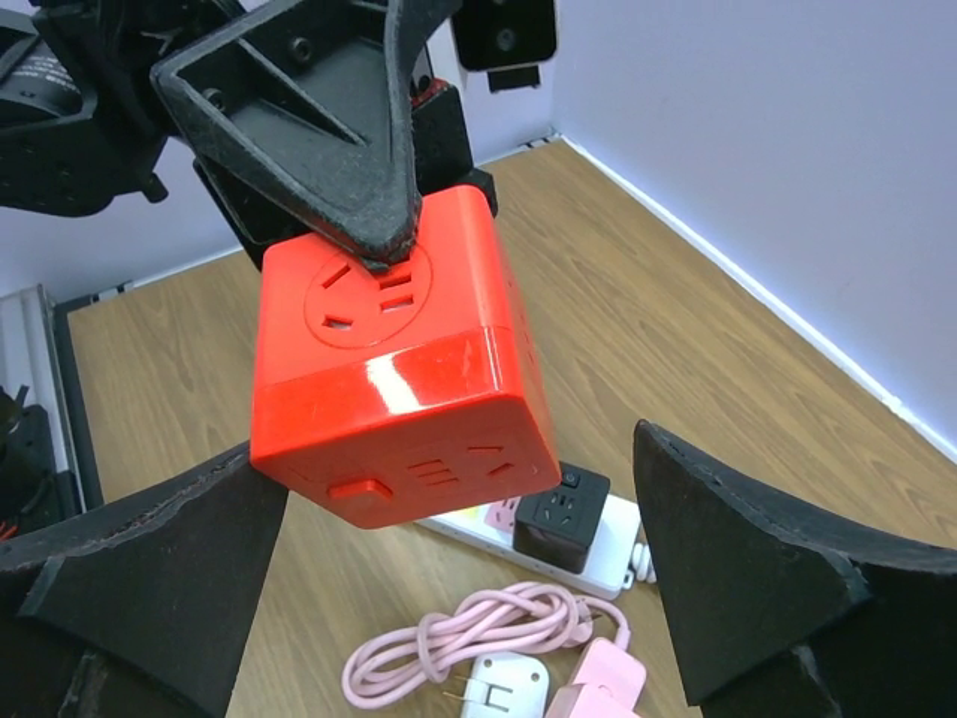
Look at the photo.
**Determine how far the end effector tips are from the plug located at [557, 522].
a: 29.8 cm
b: 13.7 cm**
a

**How far forward until the jaws are level with the white power strip located at [606, 575]?
a: 2.2 cm
b: 4.4 cm
c: 8.7 cm
d: 1.1 cm**
c

**Give the lateral move that would center the gripper on the white power strip located at [606, 575].
a: right: 10.3 cm
b: left: 10.3 cm**
a

